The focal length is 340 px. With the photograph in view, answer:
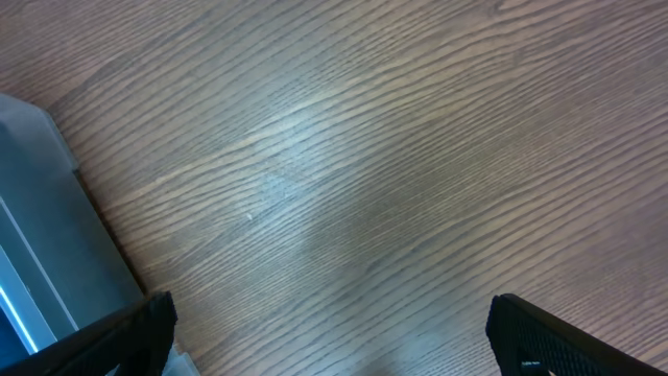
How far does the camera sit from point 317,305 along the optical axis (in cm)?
32.5

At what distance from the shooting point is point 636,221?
0.327 meters

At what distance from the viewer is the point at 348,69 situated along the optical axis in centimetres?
32.1

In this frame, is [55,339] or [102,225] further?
[102,225]

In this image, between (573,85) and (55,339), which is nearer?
(55,339)

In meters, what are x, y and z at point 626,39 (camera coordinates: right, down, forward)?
(0.285, -0.142, 0.323)

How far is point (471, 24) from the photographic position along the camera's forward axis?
32.2 centimetres

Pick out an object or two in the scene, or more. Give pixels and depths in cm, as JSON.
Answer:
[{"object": "container", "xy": [42, 209], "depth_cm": 24.7}]

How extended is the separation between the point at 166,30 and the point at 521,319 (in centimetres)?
36.0

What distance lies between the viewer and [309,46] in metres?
0.321

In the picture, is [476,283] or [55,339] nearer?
[55,339]

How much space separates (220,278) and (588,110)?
38.9cm

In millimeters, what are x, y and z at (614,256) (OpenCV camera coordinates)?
(277, 68, 327)

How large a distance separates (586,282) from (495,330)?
0.317 m

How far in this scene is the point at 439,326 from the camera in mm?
327

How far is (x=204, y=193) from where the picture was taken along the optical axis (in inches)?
12.67

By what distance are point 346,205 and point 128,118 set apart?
0.222 meters

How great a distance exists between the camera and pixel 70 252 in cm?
25.2
